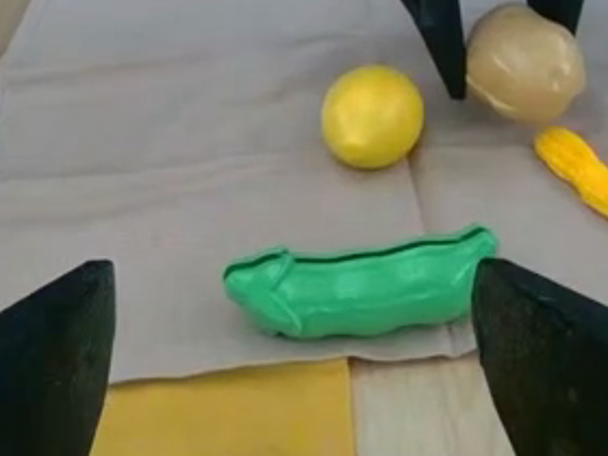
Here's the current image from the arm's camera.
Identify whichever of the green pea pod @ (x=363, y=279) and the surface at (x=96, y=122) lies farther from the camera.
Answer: The surface at (x=96, y=122).
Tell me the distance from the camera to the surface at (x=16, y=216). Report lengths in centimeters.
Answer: 32.1 cm.
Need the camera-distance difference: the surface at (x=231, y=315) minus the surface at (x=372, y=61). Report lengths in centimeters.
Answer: -10.9 cm.
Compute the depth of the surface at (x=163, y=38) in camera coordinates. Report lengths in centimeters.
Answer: 42.0 cm.
